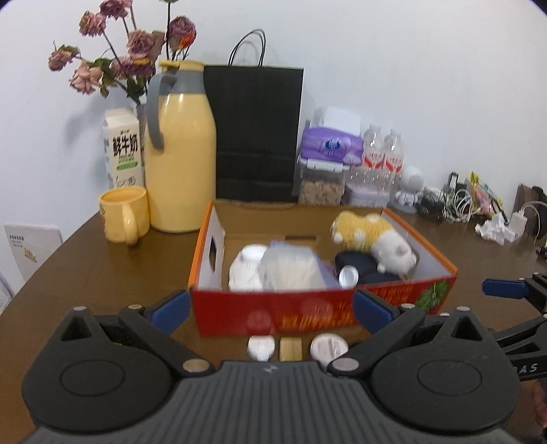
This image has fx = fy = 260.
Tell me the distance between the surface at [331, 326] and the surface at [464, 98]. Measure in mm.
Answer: Just about 846 mm.
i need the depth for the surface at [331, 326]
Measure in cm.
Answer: Depth: 26.4 cm.
